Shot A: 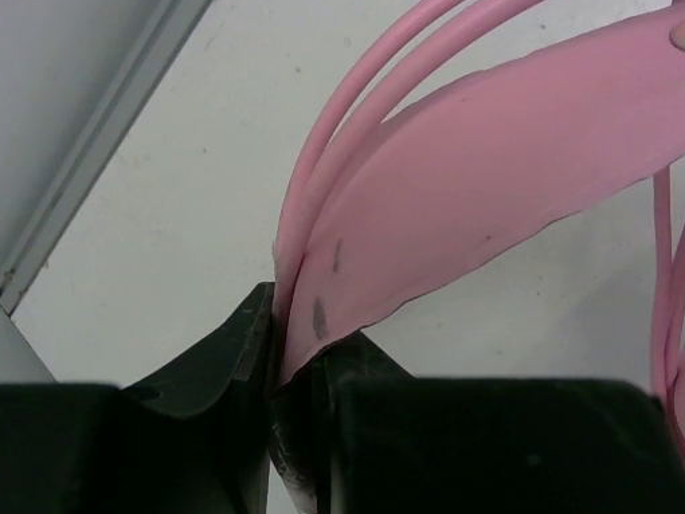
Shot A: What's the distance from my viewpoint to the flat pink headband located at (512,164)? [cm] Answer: 9.3 centimeters
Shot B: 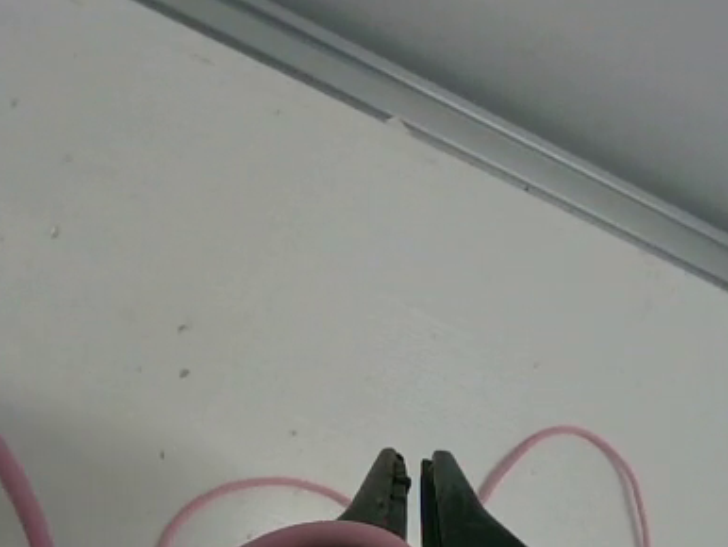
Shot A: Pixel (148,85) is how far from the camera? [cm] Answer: 45.5 centimeters
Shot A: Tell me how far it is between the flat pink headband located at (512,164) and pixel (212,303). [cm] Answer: 39.3 centimeters
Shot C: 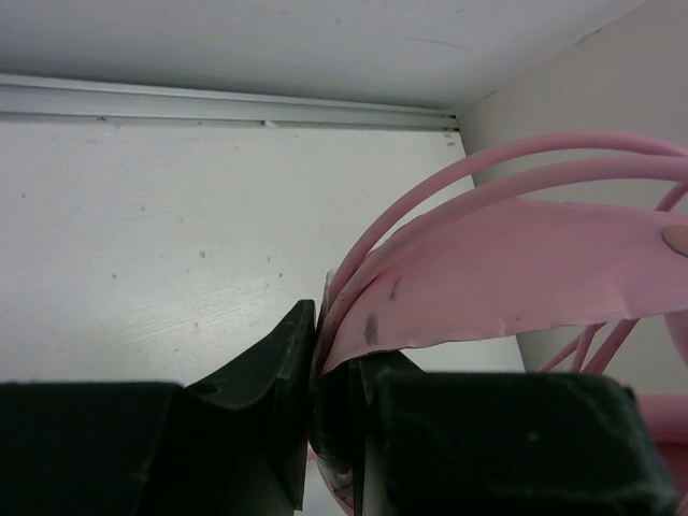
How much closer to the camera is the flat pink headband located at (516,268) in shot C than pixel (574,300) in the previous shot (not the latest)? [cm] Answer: 40.2 centimeters
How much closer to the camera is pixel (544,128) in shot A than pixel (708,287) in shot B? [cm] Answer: 44.0 centimeters
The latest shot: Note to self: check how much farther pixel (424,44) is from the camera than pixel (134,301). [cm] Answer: 19.5 centimeters
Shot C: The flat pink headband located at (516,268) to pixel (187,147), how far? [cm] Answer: 49.6 centimeters
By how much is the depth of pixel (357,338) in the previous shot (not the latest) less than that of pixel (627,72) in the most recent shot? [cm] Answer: 26.8 centimeters
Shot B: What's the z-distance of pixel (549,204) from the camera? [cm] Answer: 52.0 centimeters
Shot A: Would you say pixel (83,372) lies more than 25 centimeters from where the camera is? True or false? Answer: true
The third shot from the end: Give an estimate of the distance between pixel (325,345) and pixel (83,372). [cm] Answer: 51.1 centimeters
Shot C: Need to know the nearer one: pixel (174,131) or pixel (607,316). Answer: pixel (607,316)
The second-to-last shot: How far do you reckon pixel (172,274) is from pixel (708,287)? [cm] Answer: 37.6 centimeters
